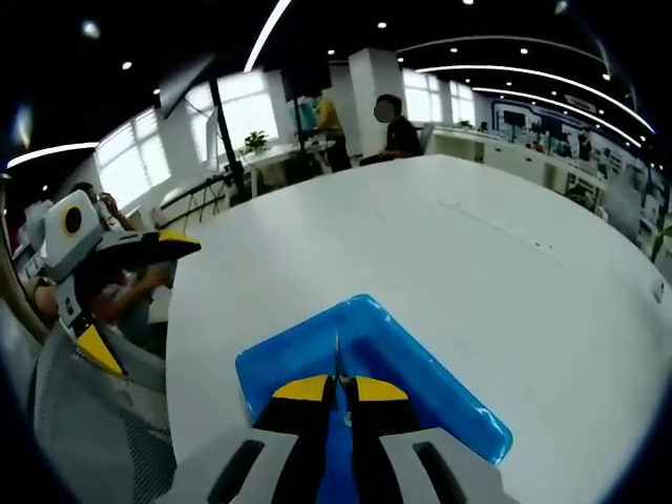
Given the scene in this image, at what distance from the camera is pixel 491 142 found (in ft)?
5.613

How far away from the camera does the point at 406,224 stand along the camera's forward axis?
1.258 ft

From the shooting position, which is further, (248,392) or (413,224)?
(413,224)

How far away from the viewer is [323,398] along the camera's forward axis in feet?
0.256

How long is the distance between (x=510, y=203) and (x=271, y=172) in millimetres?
2674

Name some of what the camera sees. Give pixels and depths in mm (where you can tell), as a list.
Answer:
- container [420,368]: 137 mm
- tweezers [337,361]

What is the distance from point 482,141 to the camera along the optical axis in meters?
1.889

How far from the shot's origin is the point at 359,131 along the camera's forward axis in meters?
3.872

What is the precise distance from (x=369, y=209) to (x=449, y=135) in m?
3.047

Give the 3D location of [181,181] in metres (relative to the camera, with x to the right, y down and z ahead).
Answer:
(-2.820, -1.554, 2.999)

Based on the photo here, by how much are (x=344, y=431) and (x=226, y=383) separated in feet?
0.414

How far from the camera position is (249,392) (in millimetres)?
127

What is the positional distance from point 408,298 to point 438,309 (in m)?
0.037

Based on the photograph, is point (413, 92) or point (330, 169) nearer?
point (330, 169)

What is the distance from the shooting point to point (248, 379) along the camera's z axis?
0.138m

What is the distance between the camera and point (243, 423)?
0.148 m

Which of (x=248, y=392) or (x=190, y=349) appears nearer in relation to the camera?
(x=248, y=392)

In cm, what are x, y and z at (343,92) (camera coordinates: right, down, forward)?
(9.2, -344.2, 336.1)
